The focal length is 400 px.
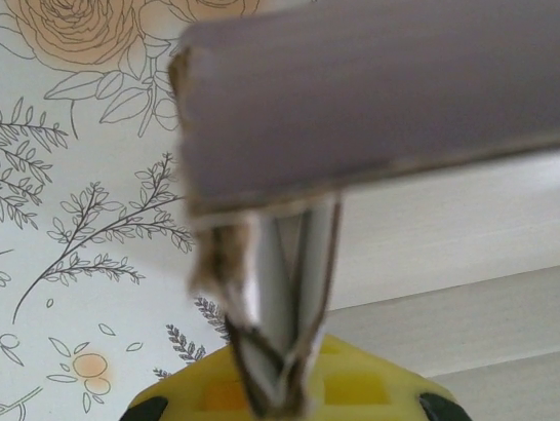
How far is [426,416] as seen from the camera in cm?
5.8

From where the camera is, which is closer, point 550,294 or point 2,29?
point 2,29

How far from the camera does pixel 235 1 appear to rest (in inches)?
4.59

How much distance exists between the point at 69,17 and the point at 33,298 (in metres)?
0.097

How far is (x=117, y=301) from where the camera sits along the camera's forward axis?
0.483 feet

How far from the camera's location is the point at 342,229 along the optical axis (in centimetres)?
13.7

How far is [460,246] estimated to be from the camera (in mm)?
145

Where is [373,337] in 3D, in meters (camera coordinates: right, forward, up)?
(0.036, 0.151, -0.048)

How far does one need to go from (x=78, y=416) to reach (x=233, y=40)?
157 millimetres

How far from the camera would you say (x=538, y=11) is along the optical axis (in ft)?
0.370

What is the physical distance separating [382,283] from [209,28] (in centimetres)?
10.5

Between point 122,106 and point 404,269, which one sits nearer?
point 122,106

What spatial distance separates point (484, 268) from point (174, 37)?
136mm

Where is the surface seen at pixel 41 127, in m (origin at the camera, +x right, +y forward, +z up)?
(-0.075, 0.126, 0.026)

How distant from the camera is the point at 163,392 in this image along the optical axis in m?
0.066

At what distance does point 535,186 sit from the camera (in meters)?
0.136

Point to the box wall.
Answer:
[397, 80]
